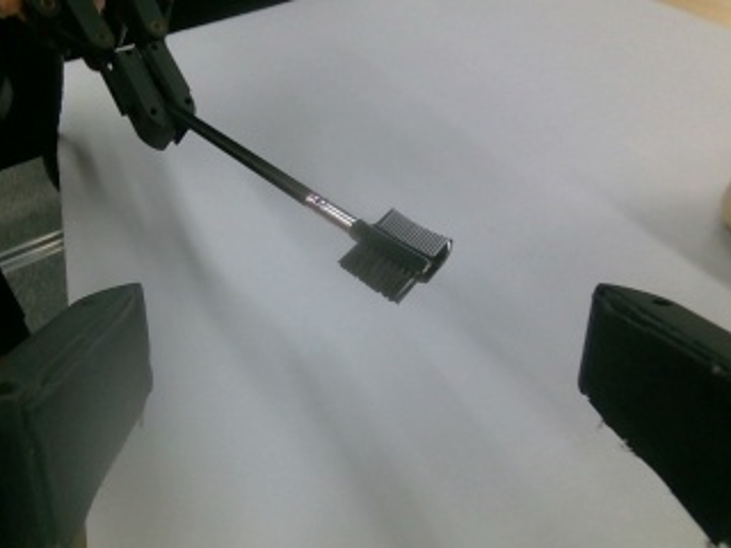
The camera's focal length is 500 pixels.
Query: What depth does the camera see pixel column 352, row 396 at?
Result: About 21.5 cm
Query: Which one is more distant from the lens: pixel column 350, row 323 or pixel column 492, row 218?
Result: Pixel column 492, row 218
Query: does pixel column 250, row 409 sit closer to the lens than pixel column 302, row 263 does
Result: Yep
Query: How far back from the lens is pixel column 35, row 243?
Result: About 121.5 cm
